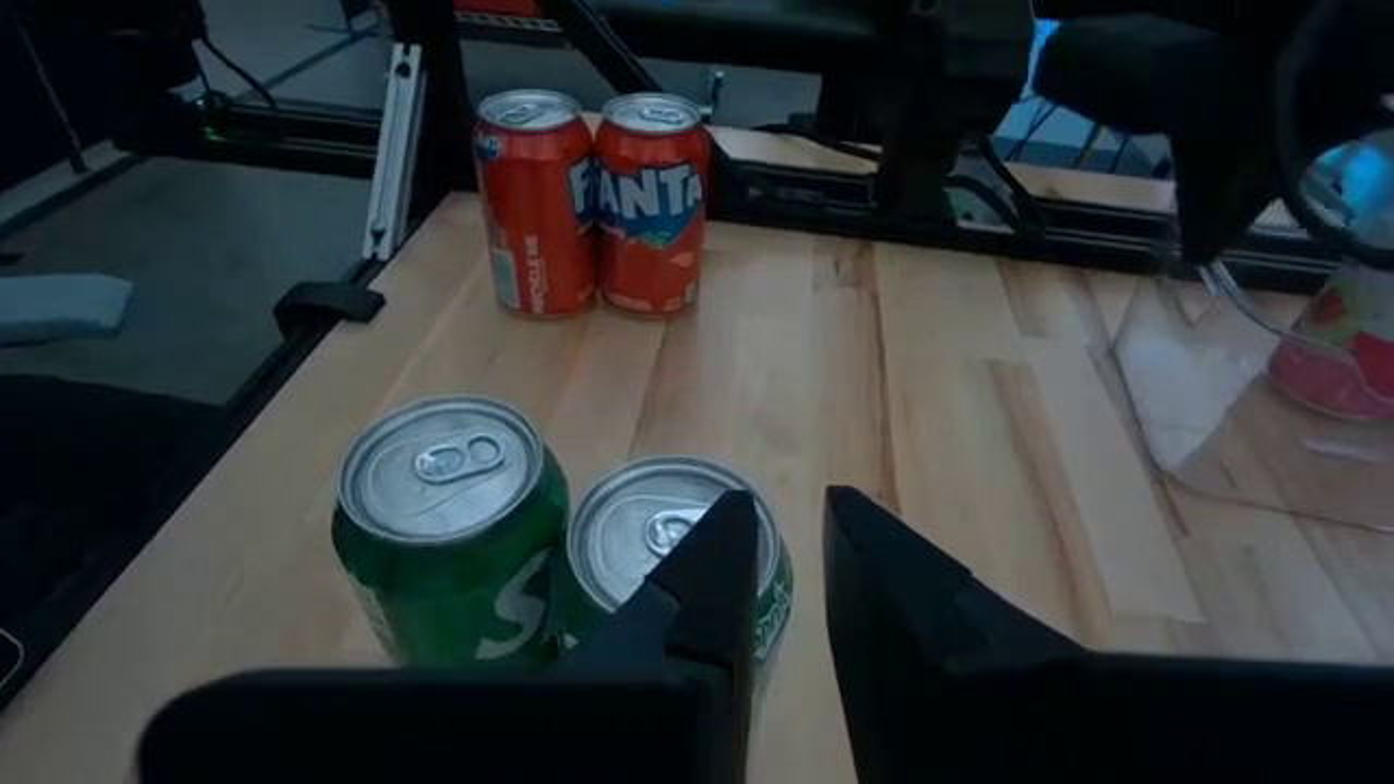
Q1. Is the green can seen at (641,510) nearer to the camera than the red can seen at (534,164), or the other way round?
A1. The green can sits closer.

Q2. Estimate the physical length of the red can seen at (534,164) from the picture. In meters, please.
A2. 0.128 m.

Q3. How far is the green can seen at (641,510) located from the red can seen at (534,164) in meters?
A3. My estimate is 0.258 m.

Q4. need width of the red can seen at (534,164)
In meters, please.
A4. Around 0.061 m across.

